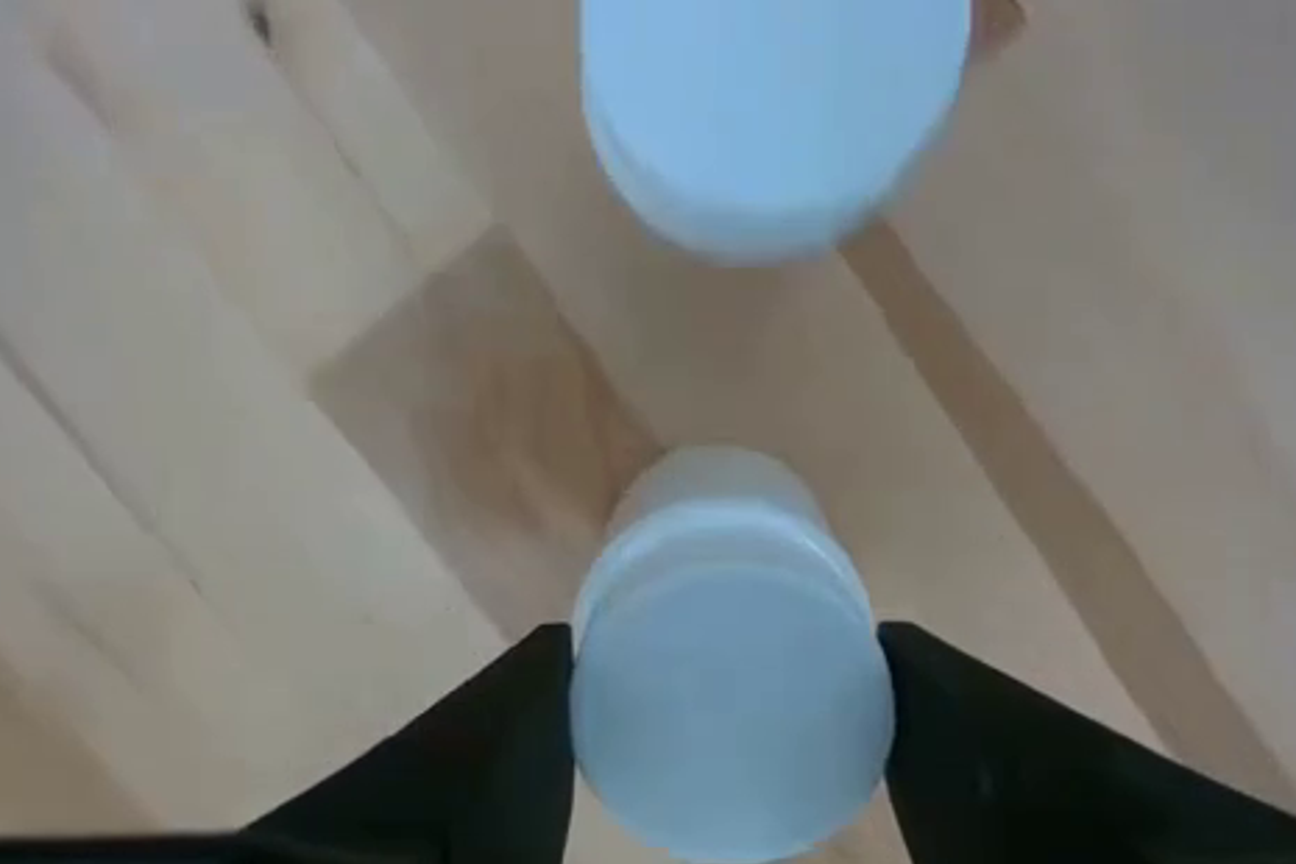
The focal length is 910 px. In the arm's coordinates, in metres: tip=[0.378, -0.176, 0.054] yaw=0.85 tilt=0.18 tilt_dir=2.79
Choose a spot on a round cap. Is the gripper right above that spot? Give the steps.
Round cap: pixel (728, 695)
Where the gripper would land: (737, 669)
Error right in the image ≈ -0.001 m
Error up in the image ≈ 0.002 m
Image right, in the arm's axes = (cos(yaw), sin(yaw)) = (cos(0.85), sin(0.85)) = (0.660, 0.751)
Image up, in the arm's axes = (-sin(yaw), cos(yaw)) = (-0.751, 0.660)
Move = error right × image right + error up × image up = -0.001 × (0.660, 0.751) + 0.002 × (-0.751, 0.660) = (-0.002, 0.001) m
Target = tip + move = (0.378, -0.176) + (-0.002, 0.001) = (0.376, -0.175) m
Length of the move = √((-0.002)² + 0.001²) = 0.002 m
Lined up (within 0.02 m)? 0.002 < 0.02, so yes
